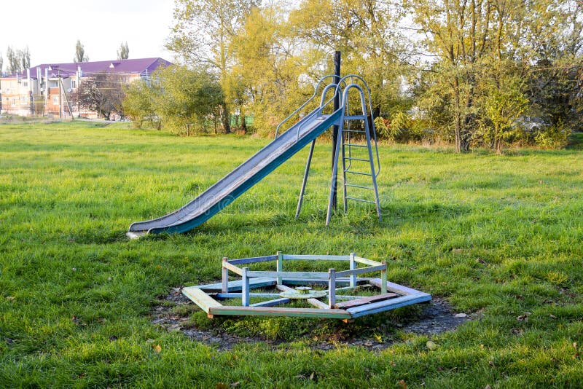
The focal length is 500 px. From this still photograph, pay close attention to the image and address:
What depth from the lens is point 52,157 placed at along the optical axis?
50.1 feet

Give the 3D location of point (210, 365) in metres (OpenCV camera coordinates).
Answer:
(-0.55, 1.17, 3.42)

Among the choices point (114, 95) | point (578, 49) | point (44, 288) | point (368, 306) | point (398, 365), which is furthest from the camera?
point (114, 95)

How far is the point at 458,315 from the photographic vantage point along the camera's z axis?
177 inches

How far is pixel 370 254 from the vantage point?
6.27 meters

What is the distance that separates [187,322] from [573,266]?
14.1ft

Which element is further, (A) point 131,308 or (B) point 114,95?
(B) point 114,95

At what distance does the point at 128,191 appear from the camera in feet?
32.2

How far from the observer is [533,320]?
420 centimetres

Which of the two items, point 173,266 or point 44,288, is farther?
point 173,266

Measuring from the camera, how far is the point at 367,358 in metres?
3.51

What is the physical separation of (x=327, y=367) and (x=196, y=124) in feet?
94.8

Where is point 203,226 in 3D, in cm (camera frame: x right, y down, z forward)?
(-133, 49, 751)

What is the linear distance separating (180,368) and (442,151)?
16359 millimetres

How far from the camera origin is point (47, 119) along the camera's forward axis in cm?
4381

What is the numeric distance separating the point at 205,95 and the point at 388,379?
29.1m

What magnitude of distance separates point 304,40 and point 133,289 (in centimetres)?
1968

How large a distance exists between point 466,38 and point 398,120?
3.67m

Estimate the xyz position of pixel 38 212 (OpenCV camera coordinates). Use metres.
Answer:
(-4.01, 0.28, 7.90)

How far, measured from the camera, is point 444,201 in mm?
9086

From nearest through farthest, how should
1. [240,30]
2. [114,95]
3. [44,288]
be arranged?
[44,288], [240,30], [114,95]

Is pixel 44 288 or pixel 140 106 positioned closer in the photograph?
pixel 44 288

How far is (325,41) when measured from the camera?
2225cm
